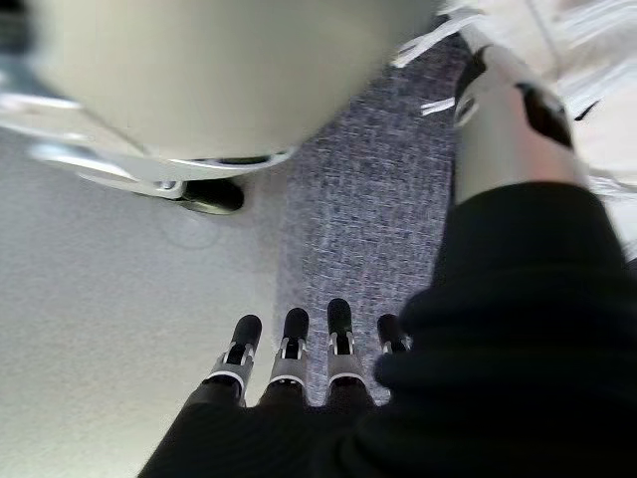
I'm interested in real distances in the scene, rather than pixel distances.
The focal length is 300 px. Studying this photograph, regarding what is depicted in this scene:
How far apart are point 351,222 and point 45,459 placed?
2.252 ft

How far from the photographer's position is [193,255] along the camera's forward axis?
544 mm

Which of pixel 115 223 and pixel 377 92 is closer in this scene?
pixel 377 92

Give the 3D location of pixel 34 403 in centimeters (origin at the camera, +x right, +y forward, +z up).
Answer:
(-45.7, 50.5, -26.9)

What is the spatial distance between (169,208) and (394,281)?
0.437m

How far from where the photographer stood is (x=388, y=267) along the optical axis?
0.725ft

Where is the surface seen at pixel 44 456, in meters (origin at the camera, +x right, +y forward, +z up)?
(-0.455, 0.518, -0.368)

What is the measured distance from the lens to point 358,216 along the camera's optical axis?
22.3cm

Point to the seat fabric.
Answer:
(368, 218)

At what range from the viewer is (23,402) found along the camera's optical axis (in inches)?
19.67

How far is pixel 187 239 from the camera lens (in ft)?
1.765

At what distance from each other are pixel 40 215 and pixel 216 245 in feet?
0.862

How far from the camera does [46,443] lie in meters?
0.517

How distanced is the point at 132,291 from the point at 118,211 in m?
0.137

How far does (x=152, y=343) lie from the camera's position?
21.54 inches

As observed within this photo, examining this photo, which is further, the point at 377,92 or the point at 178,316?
the point at 178,316

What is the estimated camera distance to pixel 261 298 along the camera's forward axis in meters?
0.588
